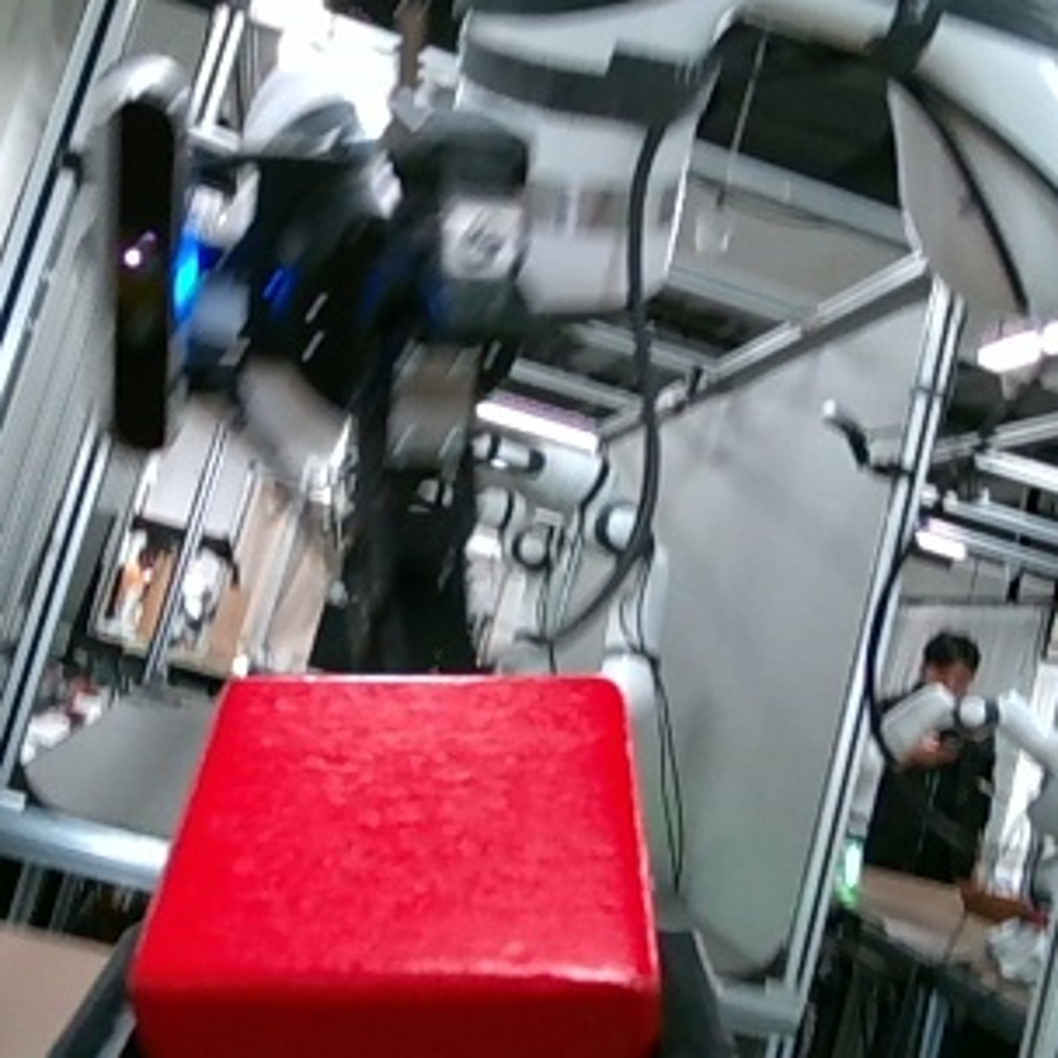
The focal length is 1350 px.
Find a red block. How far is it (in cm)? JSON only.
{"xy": [395, 962], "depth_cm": 12.8}
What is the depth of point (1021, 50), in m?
0.556
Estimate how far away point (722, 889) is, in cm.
227.4
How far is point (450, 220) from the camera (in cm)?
40.6
